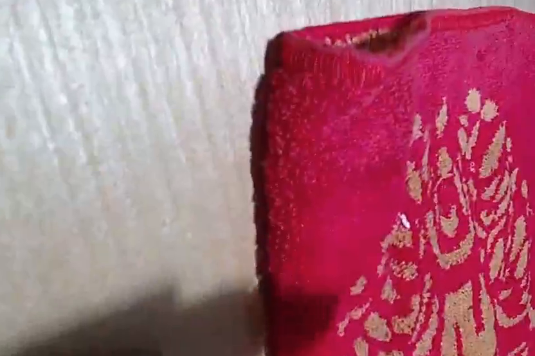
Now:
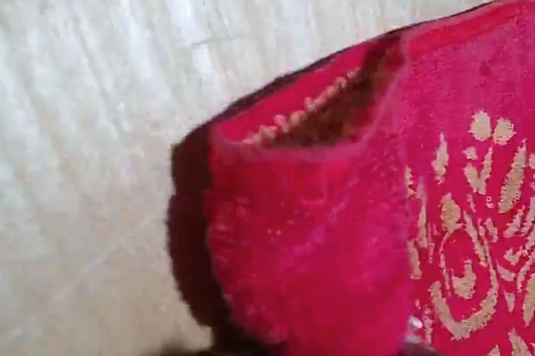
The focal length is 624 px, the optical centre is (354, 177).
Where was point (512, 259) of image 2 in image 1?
[485, 220]
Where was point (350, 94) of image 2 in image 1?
[382, 41]
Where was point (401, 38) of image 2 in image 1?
[423, 15]
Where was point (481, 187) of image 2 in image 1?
[468, 152]
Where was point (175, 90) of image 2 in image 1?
[277, 16]
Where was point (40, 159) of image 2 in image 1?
[199, 41]
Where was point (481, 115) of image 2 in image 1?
[474, 92]
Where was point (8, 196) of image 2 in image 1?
[179, 62]
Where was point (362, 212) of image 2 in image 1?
[397, 127]
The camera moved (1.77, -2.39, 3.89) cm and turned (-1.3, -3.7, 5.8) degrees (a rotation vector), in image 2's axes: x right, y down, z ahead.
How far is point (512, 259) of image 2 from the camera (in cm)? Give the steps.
Match in image 1: (485, 220)
Lens distortion: small
With the camera's turn undone = (485, 220) rotated by (1.3, 3.7, -5.8) degrees = (531, 191)
Disparity in y = 191 - 259 = -68 px
Pixels from centre = 191 - 177 = 14 px
Depth = (focal length × move down - pixels from centre × move ahead) / disparity = (624 × (-2.39) - 14 × 3.89) / (-68) = (-1491.36 - 54.46) / (-68) = -1545.82 / (-68) = 22.7 cm
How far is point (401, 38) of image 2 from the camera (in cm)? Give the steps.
Match in image 1: (423, 15)
Lens distortion: small
With the camera's turn undone = (423, 15) rotated by (1.3, 3.7, -5.8) degrees = (447, -10)
Disparity in y = -10 - 38 = -48 px
Pixels from centre = -10 - 177 = -187 px
Depth = (focal length × move down - pixels from centre × move ahead) / disparity = (624 × (-2.39) - (-187) × 3.89) / (-48) = (-1491.36 - (-727.43)) / (-48) = -763.93 / (-48) = 15.9 cm
